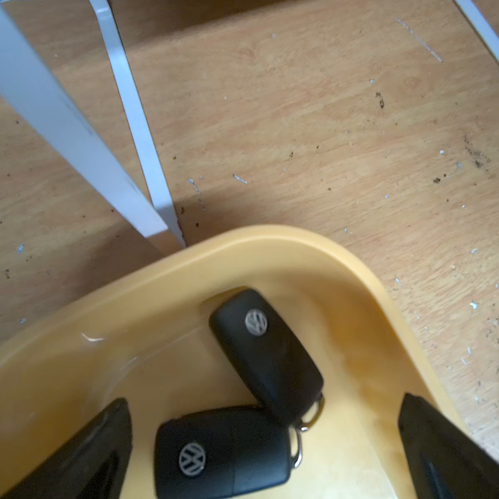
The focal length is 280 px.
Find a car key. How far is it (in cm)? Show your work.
Pixel: (221, 453)
Edge pixels: (154, 463), (290, 443)
Size in the image = sqrt((290 - 154)^2 + (463 - 443)^2) = 137 px
Actual size: about 6.1 cm
Distance from the camera = focal length * actual size / size in the image = 280 * 6.1 / 137 = 12.5 cm
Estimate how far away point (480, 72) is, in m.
0.22
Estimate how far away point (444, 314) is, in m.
0.17
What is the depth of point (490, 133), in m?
0.20
